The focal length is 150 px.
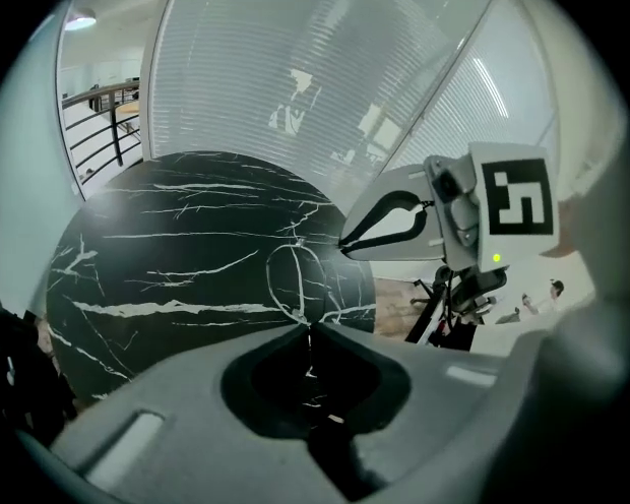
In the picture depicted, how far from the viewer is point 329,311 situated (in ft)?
0.94

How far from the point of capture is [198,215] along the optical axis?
28.0 cm

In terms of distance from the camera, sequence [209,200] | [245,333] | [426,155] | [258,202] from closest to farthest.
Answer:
[245,333]
[209,200]
[258,202]
[426,155]

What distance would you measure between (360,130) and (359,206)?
59.8cm

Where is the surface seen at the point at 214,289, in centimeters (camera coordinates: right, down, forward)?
(-16.2, 6.1, 21.9)

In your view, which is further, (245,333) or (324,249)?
(324,249)

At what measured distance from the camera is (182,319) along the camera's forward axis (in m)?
0.17

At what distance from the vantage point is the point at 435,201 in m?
0.12

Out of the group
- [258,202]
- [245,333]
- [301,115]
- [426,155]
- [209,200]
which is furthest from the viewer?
[426,155]

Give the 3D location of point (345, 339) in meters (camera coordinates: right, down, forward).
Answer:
(0.018, 0.050, 0.079)

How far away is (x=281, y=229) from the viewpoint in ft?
1.19

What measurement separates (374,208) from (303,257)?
22.0 cm

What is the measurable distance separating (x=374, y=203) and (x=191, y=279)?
0.933 ft

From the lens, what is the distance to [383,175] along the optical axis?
135 millimetres

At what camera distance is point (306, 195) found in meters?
0.51

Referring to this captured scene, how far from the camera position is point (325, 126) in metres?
0.50

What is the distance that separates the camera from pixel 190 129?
16.29 inches

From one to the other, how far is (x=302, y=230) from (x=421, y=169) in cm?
30.7

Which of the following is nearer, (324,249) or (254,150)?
(324,249)

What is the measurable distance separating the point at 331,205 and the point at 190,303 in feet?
1.62

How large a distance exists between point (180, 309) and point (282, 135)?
0.65 metres

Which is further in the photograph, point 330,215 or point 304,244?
point 330,215

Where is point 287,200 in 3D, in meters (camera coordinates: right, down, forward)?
(-0.083, -0.154, 0.443)
